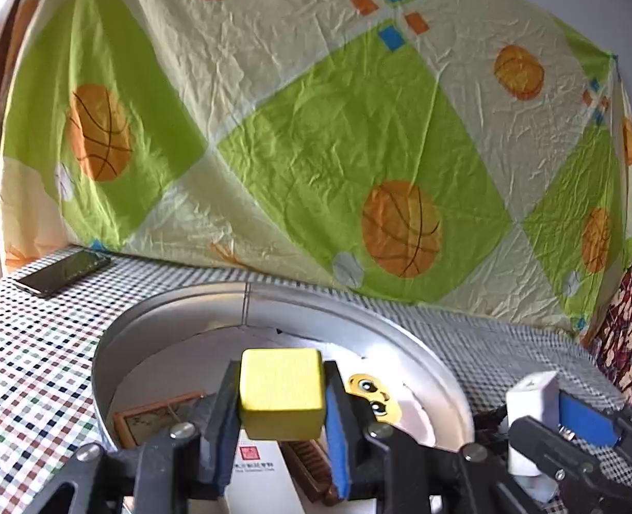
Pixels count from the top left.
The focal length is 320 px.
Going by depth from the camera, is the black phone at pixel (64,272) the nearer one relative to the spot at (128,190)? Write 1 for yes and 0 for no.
1
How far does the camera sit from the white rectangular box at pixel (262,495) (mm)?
Approximately 129 mm
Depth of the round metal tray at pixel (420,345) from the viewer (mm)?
Approximately 267 mm
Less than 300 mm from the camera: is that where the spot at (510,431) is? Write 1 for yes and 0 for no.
1
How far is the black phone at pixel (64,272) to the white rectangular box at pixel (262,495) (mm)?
Approximately 411 mm
